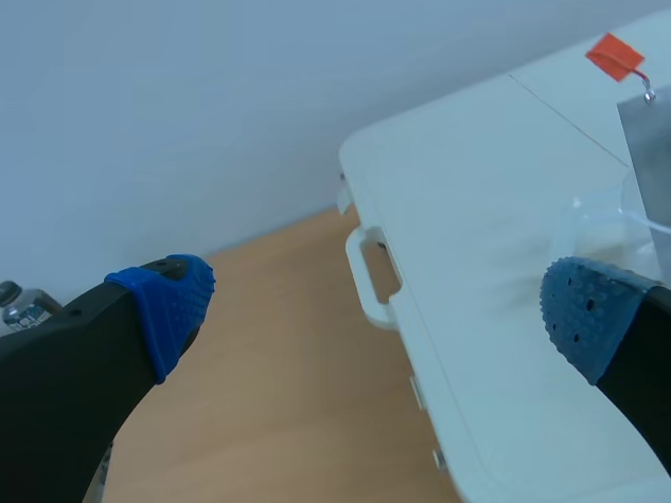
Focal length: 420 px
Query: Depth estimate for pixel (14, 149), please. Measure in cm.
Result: 69.8
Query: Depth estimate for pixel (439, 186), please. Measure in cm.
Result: 49.5
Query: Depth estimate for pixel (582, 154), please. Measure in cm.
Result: 45.7
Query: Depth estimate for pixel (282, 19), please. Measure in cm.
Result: 64.6
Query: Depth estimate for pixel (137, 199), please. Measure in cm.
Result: 80.0
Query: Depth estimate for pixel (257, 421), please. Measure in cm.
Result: 60.6
